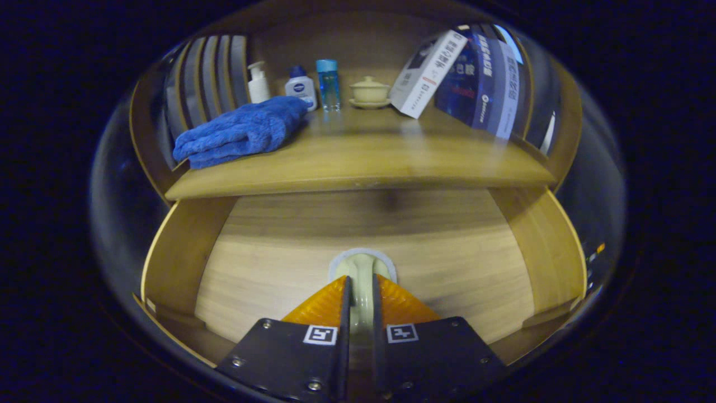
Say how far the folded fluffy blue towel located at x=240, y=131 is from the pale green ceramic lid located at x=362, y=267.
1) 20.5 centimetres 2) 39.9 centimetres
1)
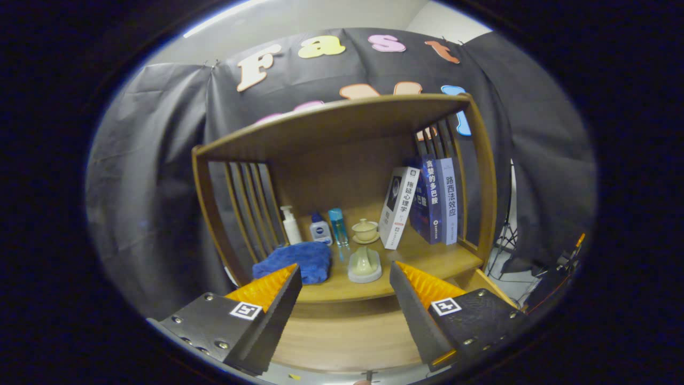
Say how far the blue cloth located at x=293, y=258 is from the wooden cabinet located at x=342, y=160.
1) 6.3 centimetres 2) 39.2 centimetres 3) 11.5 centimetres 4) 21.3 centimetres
2)
